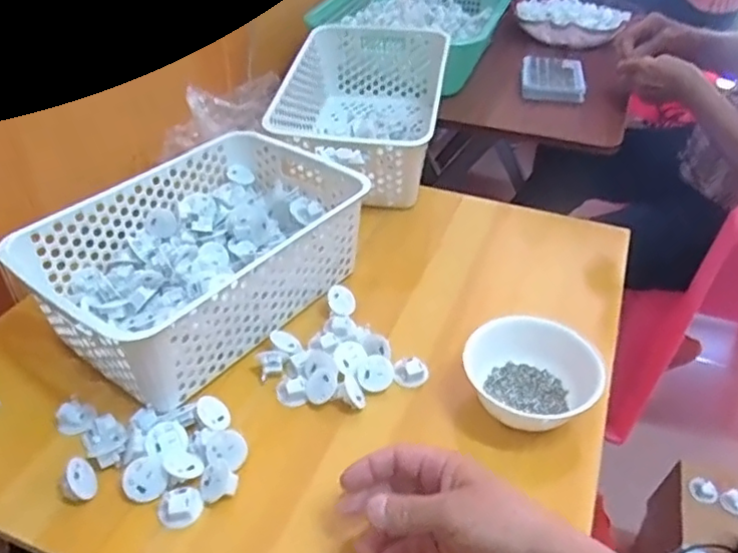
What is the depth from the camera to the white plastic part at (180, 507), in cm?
48.0
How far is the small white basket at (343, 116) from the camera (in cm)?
87.3
